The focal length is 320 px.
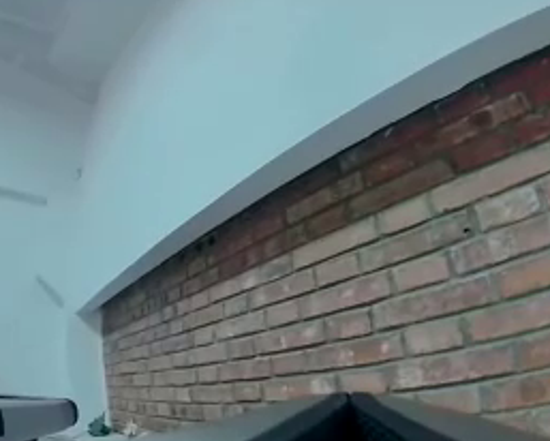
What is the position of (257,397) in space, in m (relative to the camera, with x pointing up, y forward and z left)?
(-0.445, 0.771, 0.059)

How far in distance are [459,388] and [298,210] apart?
1.715 feet

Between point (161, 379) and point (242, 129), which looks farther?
point (161, 379)

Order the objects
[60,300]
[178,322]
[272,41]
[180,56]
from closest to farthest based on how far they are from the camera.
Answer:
[272,41] → [178,322] → [180,56] → [60,300]

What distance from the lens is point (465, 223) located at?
0.486 metres

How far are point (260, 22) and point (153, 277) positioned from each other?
39.94 inches

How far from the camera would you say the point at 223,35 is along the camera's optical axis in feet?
3.256

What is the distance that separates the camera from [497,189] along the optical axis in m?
0.454

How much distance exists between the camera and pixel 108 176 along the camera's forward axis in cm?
160.4

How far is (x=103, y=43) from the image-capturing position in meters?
2.116

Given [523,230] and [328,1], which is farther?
[328,1]

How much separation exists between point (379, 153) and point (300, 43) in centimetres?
30.9

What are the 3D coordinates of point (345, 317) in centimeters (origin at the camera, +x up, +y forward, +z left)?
(-19.8, 62.8, -13.8)

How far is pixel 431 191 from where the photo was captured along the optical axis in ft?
1.787

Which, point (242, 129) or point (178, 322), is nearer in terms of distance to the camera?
point (242, 129)

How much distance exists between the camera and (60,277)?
1841mm

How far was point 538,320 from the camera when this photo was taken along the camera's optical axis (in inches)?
14.43

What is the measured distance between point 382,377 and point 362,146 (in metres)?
0.482

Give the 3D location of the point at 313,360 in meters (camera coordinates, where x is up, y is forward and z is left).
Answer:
(-0.305, 0.666, -0.075)

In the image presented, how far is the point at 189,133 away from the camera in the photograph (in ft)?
3.256

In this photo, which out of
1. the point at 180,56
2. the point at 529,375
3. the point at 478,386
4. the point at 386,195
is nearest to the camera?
the point at 529,375

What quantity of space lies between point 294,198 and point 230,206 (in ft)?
0.563

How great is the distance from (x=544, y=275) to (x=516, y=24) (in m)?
0.389
